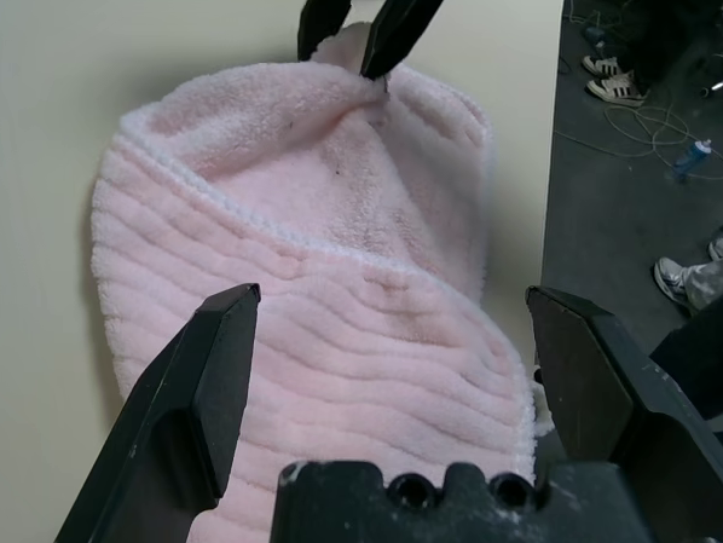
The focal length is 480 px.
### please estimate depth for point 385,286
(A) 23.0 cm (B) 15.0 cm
A

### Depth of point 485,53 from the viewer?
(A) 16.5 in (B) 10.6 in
A

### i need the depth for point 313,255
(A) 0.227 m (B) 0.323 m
A

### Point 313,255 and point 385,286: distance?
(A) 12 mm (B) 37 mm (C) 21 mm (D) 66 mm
B

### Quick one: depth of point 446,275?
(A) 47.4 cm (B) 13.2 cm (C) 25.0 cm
C

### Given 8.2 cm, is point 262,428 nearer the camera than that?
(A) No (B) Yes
A

